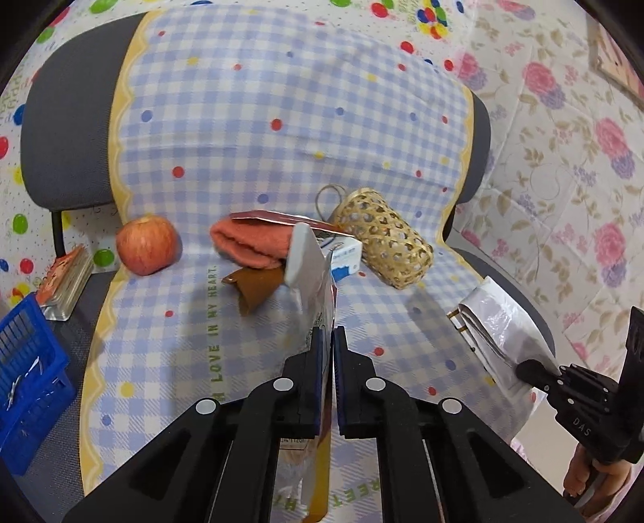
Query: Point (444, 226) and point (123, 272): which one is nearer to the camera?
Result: Point (123, 272), I think.
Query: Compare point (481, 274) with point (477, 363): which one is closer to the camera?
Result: Point (477, 363) is closer.
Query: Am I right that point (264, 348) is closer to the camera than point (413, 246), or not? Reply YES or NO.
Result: YES.
